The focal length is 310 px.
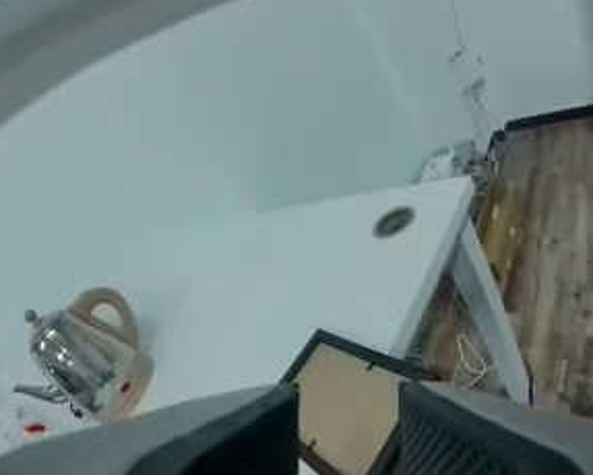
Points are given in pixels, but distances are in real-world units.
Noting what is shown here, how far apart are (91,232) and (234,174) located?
14.24 inches

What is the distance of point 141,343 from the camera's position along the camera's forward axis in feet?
1.918

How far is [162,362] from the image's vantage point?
53.9 centimetres

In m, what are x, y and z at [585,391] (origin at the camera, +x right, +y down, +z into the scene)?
(0.745, 0.420, 0.554)

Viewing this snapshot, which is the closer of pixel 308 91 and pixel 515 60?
pixel 308 91

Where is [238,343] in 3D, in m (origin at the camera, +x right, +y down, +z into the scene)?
(-0.085, 0.150, 0.435)

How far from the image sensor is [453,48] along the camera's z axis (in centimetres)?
142.2

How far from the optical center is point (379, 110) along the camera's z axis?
1171 mm

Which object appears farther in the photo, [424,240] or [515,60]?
[515,60]

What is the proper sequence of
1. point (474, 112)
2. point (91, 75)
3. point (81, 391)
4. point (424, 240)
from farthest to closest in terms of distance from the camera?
point (474, 112) > point (91, 75) > point (81, 391) > point (424, 240)

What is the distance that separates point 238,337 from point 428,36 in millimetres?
1637

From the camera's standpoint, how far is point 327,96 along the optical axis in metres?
1.004

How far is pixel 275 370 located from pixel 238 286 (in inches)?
10.14

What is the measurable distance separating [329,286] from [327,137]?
71.3 cm

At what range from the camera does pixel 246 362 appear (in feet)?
1.278

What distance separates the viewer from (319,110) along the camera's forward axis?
98.0cm

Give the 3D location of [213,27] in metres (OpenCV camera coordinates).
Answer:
(-0.244, -0.569, 0.770)

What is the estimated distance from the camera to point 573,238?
2.944 feet

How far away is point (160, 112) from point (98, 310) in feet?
1.483

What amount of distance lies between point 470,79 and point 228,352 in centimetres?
178.4

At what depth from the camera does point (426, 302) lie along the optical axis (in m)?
0.307

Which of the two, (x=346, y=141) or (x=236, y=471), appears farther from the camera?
(x=346, y=141)

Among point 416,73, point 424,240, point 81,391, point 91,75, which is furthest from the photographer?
point 416,73
